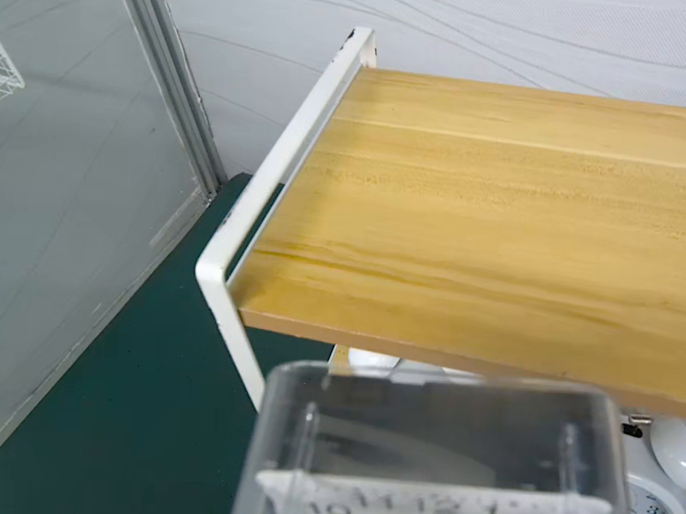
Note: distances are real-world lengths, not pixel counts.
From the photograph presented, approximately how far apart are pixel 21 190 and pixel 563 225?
0.577 m

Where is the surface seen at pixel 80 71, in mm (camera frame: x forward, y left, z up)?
(632, 286, 189)

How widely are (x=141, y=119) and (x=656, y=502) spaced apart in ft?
2.283

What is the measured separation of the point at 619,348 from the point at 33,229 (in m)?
0.626

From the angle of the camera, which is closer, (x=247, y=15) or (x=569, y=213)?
(x=569, y=213)

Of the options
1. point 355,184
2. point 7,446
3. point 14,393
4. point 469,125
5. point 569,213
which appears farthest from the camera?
point 14,393

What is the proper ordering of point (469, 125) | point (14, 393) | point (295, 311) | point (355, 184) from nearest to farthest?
point (295, 311) < point (355, 184) < point (469, 125) < point (14, 393)

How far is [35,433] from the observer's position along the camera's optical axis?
1.924ft

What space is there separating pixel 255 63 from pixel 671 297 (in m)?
0.587

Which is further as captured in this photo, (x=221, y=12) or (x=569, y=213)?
(x=221, y=12)

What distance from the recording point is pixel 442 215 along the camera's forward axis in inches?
9.92

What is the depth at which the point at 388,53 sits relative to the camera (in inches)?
23.15

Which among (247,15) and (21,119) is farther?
(247,15)

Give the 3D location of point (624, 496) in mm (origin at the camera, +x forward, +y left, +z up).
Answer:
(68, -41, -32)

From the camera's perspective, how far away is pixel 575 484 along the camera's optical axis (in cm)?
6.9

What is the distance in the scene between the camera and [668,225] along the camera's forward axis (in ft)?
0.763

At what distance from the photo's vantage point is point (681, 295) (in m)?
0.205

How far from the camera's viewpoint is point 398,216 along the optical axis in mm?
254

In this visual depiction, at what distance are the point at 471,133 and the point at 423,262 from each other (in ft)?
0.328

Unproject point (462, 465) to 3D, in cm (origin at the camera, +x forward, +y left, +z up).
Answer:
(7.3, -1.8, -2.9)

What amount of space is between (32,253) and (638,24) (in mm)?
666

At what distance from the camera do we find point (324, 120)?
1.032 ft

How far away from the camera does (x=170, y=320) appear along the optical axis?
26.55 inches
